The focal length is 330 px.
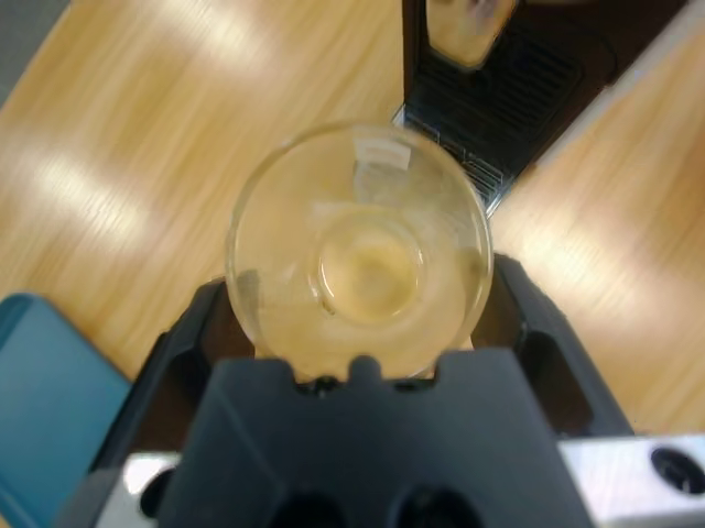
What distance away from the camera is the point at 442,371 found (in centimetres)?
5.6

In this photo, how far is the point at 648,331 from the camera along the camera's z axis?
20.6 cm

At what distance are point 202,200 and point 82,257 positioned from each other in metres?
0.114

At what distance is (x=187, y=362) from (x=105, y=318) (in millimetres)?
242

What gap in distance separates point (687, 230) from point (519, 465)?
0.256 metres

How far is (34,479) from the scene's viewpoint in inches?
10.37

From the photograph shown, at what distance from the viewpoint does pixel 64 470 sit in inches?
10.21

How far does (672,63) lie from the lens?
208 mm

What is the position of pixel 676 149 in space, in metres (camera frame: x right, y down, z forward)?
(0.207, -0.089, 0.207)

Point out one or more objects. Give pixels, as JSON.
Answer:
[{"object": "glass", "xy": [358, 248]}]

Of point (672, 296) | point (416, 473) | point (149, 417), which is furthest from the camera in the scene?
point (672, 296)

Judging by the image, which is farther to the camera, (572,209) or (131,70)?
(131,70)

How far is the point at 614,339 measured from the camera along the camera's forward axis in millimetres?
209

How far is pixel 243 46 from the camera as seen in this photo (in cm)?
25.0

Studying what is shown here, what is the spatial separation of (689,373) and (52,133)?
1.675 ft

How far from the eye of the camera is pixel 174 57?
25.7 centimetres

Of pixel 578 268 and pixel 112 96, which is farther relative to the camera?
pixel 112 96

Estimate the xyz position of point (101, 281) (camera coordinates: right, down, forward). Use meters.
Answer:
(-0.206, -0.003, 0.260)
